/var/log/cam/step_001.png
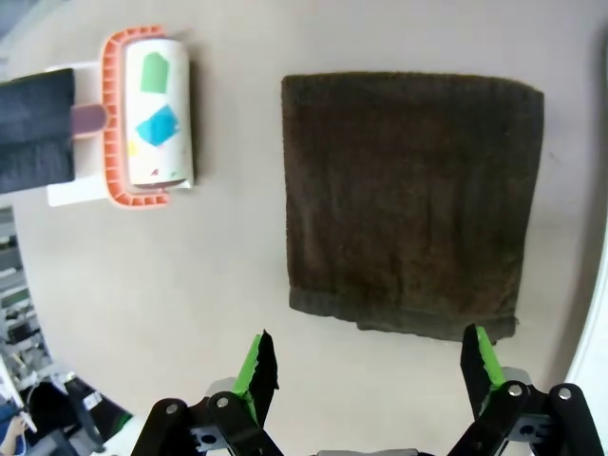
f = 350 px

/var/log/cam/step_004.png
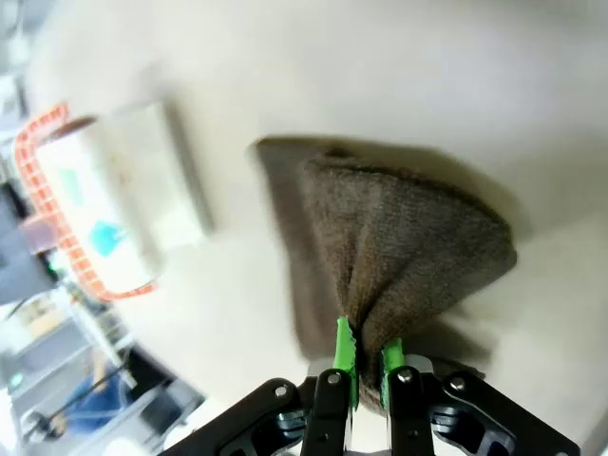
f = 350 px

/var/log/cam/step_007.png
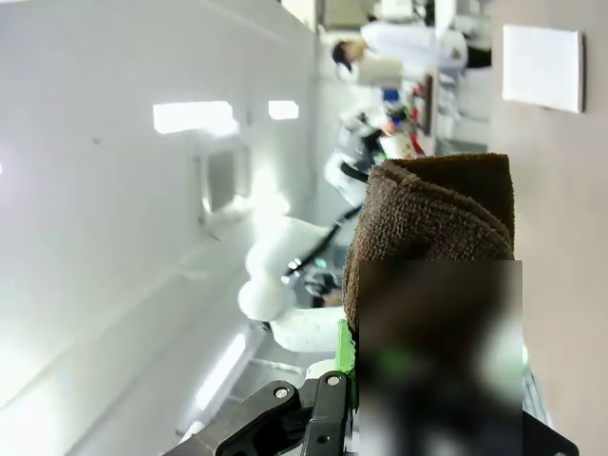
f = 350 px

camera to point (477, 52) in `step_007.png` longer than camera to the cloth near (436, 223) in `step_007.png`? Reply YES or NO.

YES.

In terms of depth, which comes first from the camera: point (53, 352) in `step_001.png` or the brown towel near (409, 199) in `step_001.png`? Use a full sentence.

Of point (53, 352) in `step_001.png` and the brown towel near (409, 199) in `step_001.png`, nearest the camera position is the brown towel near (409, 199) in `step_001.png`.

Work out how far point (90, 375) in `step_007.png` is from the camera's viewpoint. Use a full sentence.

Point (90, 375) in `step_007.png` appears at a camera distance of 154.0 cm.

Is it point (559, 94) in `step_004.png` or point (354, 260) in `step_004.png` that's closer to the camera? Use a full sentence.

Comparing point (559, 94) in `step_004.png` with point (354, 260) in `step_004.png`, the nearer to the camera is point (559, 94) in `step_004.png`.

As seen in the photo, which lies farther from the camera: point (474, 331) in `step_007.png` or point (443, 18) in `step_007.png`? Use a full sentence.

Ranking point (474, 331) in `step_007.png` and point (443, 18) in `step_007.png` by depth, the farther comes out as point (443, 18) in `step_007.png`.

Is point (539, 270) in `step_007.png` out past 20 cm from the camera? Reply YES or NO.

YES.

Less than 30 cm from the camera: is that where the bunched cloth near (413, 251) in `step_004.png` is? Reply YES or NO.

YES.

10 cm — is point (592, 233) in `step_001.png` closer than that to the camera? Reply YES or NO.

NO.

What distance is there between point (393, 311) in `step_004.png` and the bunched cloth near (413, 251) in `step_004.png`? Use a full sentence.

A straight line from point (393, 311) in `step_004.png` to the bunched cloth near (413, 251) in `step_004.png` would be 2.4 cm long.

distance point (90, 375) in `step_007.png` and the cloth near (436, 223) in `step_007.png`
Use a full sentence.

Going straight from point (90, 375) in `step_007.png` to the cloth near (436, 223) in `step_007.png` covers 200.0 cm.

